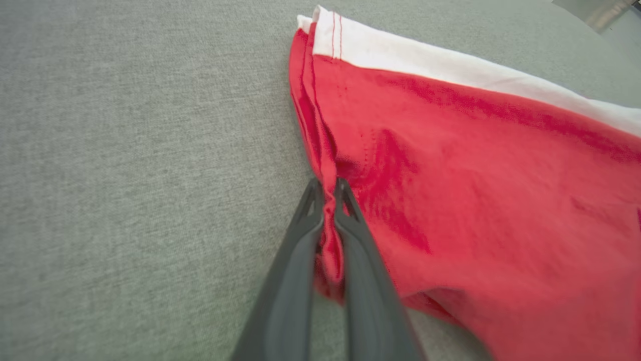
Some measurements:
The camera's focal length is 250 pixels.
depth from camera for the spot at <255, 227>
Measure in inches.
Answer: 3.9 in
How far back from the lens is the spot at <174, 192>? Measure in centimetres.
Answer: 9.9 cm
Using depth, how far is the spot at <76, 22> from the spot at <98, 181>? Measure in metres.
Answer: 0.112 m
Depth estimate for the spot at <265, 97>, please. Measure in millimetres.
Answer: 132 mm
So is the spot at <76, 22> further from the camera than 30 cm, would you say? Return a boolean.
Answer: false
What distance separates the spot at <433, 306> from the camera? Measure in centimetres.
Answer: 9.7 cm
